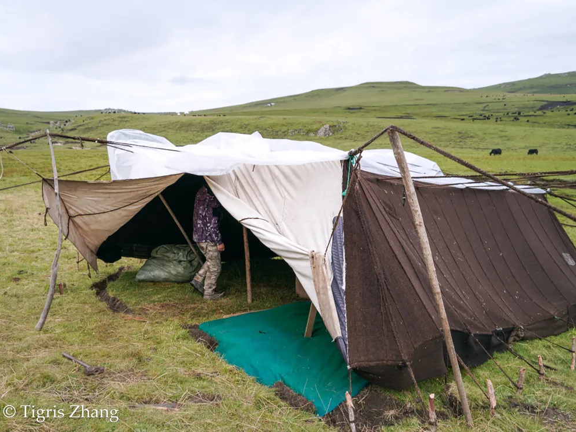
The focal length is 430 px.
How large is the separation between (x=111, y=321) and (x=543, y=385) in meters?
4.92

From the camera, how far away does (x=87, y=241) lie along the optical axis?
622 cm

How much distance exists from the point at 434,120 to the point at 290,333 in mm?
56592

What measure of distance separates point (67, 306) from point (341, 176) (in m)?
4.26

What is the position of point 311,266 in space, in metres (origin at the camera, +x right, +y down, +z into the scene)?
(0.24, 0.50, 4.31)

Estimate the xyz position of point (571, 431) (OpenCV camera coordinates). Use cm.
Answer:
(228, 173, 348)

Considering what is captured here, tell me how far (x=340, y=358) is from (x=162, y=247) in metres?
4.04

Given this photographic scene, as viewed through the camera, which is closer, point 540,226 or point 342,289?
point 342,289

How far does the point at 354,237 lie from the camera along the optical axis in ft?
14.2

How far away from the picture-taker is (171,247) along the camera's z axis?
289 inches

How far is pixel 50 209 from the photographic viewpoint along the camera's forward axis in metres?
5.77

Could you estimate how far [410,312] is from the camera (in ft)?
13.1

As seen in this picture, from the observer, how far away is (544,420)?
11.9 ft

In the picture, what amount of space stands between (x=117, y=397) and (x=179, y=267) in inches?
132

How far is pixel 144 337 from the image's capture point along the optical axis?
16.5ft

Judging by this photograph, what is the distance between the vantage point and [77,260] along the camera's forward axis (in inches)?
308

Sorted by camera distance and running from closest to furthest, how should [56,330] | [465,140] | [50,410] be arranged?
[50,410] → [56,330] → [465,140]

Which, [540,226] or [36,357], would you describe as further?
[540,226]

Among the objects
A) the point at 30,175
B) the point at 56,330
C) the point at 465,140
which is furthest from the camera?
the point at 465,140

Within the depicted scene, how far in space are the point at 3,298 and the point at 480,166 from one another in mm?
21926

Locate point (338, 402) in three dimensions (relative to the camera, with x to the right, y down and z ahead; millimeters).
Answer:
(438, 1608, 3733)

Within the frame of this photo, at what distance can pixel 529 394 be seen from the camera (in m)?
4.00

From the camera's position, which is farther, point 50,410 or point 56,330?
point 56,330
